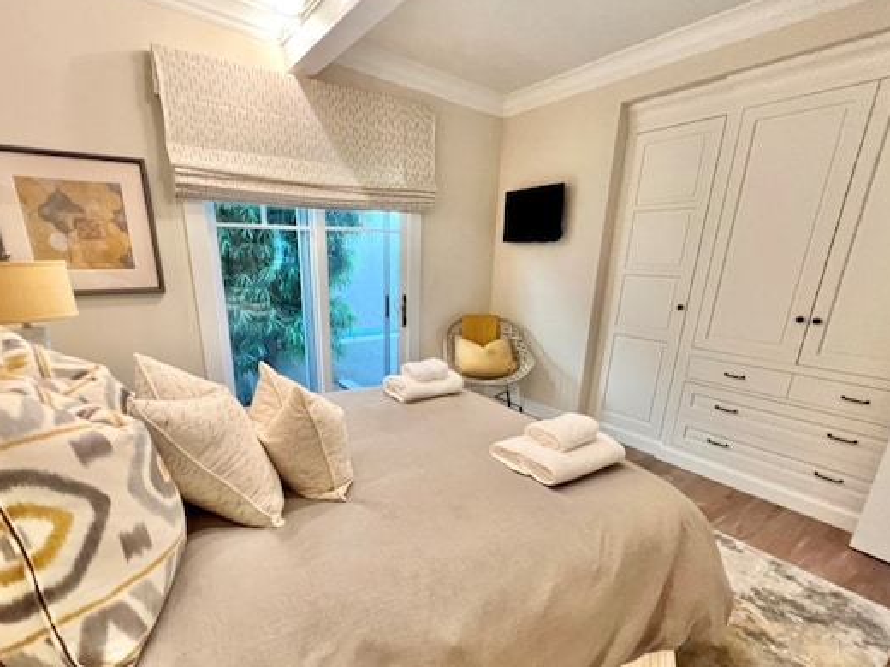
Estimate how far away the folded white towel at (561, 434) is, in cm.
144.5
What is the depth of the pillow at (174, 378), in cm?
119.9
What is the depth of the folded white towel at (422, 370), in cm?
223.2
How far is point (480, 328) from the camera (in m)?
3.645
